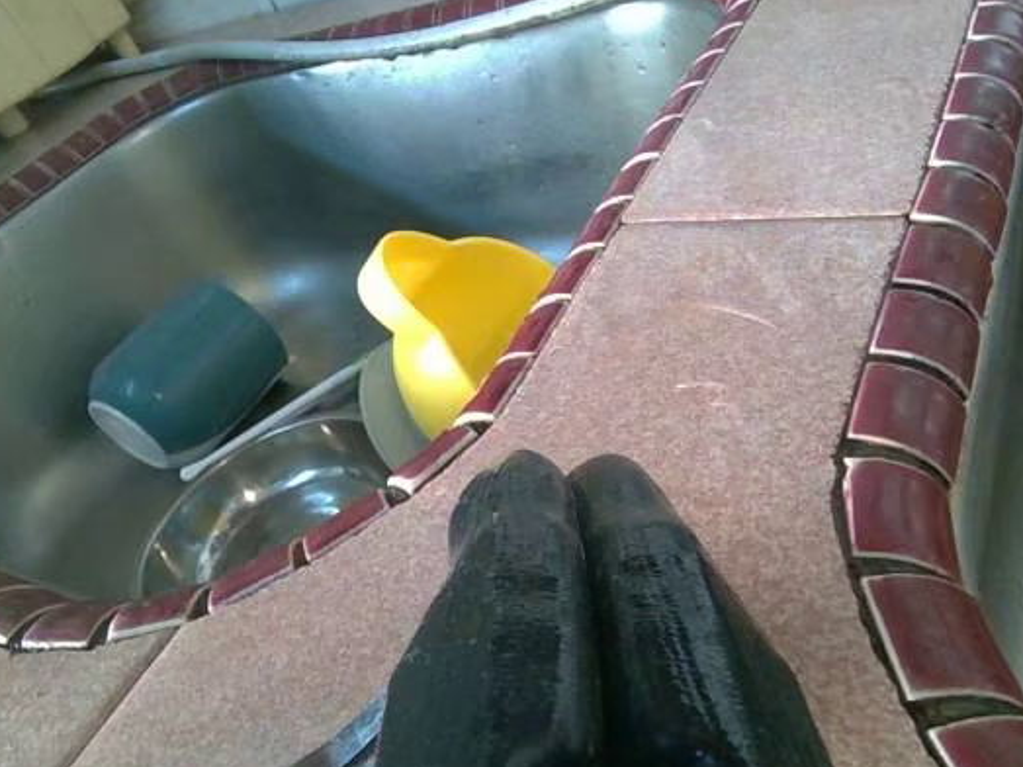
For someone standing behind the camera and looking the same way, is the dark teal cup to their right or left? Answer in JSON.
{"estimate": "left"}
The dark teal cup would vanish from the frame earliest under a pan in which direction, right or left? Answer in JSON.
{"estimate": "right"}
